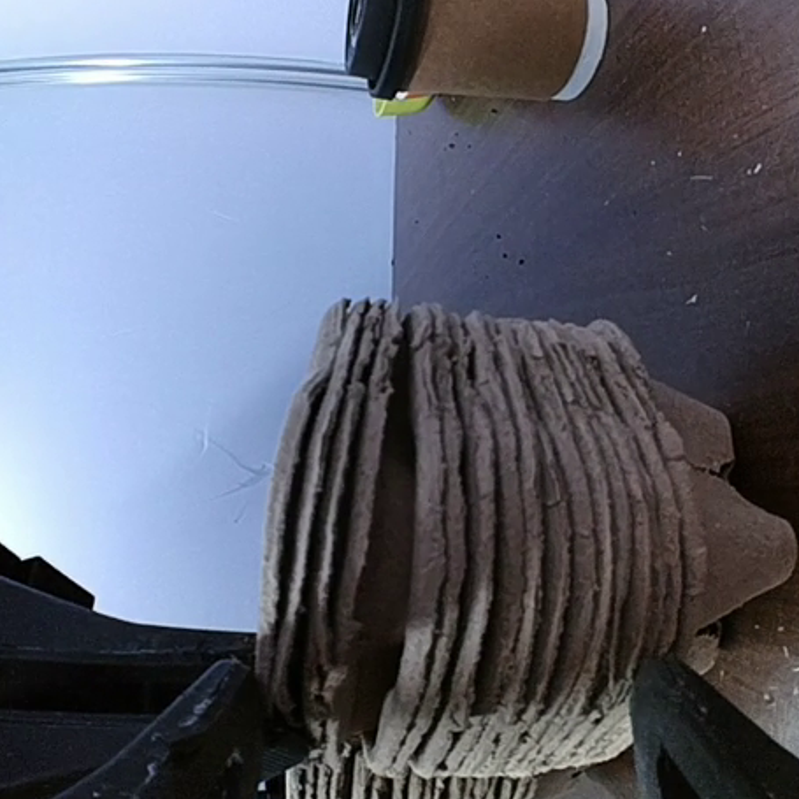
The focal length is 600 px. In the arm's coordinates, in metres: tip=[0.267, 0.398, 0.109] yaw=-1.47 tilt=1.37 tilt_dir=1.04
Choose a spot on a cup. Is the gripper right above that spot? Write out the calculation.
Cup: pixel (441, 27)
Where the gripper would land: (480, 691)
Offset right in the picture ~ -0.066 m
Offset up in the picture ~ 0.207 m
Picture right, in the arm's axes = (cos(yaw), sin(yaw)) = (cos(-1.47), sin(-1.47)) = (0.101, -0.995)
Picture up, in the arm's axes = (-sin(yaw), cos(yaw)) = (0.995, 0.101)
Move = offset right * picture right + offset up * picture up = -0.066 * (0.101, -0.995) + 0.207 * (0.995, 0.101) = (0.199, 0.087) m
New position = tip + move = (0.267, 0.398) + (0.199, 0.087) = (0.466, 0.485) m
Length of the move = sqrt(0.199**2 + 0.087**2) = 0.217 m
Lined up (within 0.02 m)? 0.217 >= 0.02, so no
